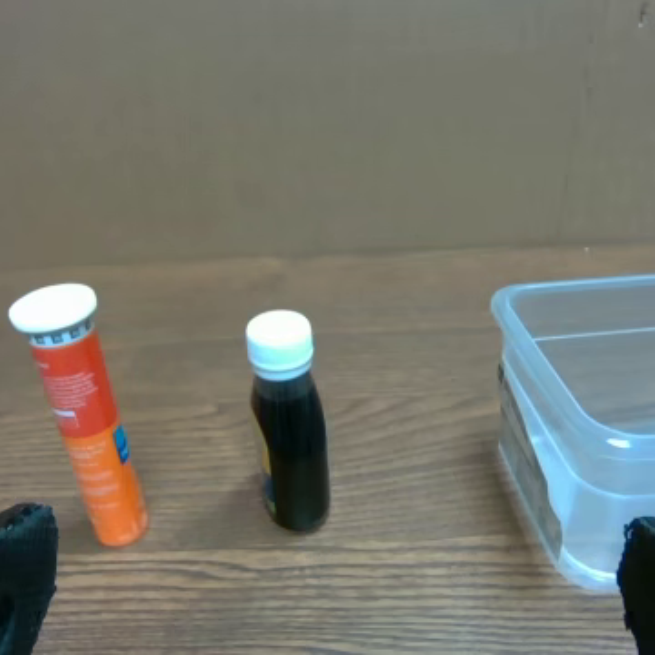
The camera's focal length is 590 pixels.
**Cutting a strip off one side of this photo to lose the orange bottle located at column 50, row 315 but keep the dark bottle located at column 284, row 397, which side should I cut, right or left?**
Left.

**In a horizontally flipped copy of this photo, is the dark bottle located at column 284, row 397 to the left or right of the orange bottle located at column 50, row 315?**
Left.

